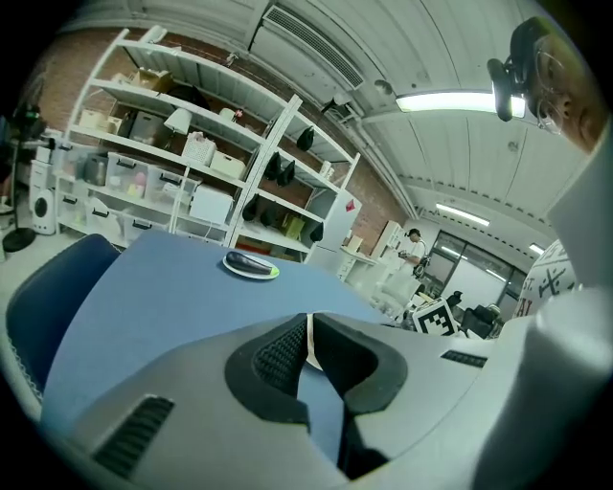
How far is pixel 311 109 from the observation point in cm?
161.6

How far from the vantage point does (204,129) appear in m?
1.122

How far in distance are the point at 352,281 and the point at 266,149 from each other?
113.69 inches

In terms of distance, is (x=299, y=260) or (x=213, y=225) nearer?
(x=213, y=225)

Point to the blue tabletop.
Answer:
(172, 278)

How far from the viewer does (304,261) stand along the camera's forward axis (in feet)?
6.139

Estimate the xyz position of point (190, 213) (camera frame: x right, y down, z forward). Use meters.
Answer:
(-0.910, -0.232, 0.934)

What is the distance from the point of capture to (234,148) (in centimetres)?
141.6

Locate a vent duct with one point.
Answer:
(316, 49)

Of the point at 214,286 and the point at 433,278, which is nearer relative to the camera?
the point at 214,286

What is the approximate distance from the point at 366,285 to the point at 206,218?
3095mm

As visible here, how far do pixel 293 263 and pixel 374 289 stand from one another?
186.9 centimetres

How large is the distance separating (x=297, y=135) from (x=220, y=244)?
4.953 feet

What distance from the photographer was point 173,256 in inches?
11.13

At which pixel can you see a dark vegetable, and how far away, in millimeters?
(247, 262), 373 millimeters

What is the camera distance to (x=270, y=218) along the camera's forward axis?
1330 mm

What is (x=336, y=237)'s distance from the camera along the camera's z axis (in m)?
2.026

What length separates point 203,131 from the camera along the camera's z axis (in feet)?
3.724

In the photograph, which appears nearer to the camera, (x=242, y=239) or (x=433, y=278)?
(x=242, y=239)

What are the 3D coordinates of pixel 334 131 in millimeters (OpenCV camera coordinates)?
(432, -1773, 1930)
